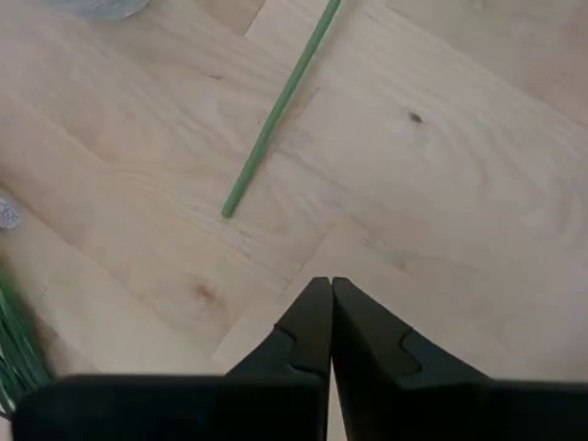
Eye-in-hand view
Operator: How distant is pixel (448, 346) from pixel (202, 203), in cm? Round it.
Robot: 13 cm
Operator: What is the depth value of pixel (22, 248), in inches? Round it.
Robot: 9 in
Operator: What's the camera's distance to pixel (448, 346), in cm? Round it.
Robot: 17 cm
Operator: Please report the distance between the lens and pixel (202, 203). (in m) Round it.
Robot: 0.20 m
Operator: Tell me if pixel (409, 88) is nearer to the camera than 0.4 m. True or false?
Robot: true
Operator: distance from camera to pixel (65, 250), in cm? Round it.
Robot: 21 cm
